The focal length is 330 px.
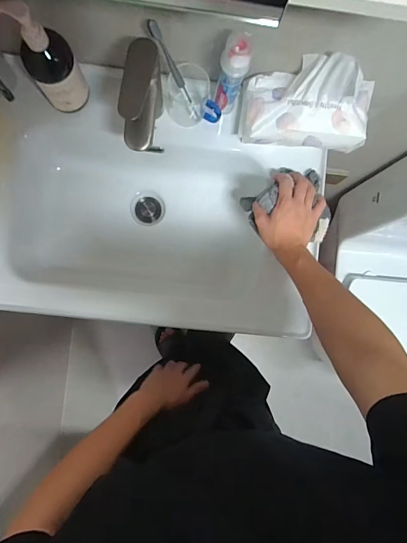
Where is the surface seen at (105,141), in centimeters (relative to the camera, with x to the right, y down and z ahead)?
(-20.7, -27.5, 71.2)

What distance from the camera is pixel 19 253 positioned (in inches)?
25.70

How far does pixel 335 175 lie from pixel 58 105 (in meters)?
0.846

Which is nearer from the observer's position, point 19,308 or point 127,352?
point 19,308

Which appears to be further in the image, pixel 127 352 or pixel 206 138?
pixel 127 352

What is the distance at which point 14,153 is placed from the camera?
625 mm

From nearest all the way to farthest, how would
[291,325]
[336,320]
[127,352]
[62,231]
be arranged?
[336,320]
[291,325]
[62,231]
[127,352]

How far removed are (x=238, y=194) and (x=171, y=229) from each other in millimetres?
175

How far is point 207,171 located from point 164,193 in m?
0.109

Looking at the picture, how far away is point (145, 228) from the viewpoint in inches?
30.89

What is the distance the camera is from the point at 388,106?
0.931m

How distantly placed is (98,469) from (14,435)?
0.860 m

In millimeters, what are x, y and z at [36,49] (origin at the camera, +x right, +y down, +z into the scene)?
(-242, -321, 489)

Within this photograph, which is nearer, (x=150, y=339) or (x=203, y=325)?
(x=203, y=325)

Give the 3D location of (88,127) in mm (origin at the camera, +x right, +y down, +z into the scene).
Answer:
(-236, -294, 687)

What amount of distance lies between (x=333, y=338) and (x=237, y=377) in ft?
0.944

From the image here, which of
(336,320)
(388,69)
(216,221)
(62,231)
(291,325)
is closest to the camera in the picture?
(336,320)

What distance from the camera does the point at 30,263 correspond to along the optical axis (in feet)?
2.185

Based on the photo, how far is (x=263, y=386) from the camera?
67.9 centimetres

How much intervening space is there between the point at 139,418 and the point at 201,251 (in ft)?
1.329

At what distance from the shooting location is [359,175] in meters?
1.074

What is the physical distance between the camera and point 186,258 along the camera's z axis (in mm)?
804

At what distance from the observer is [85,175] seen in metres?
0.717
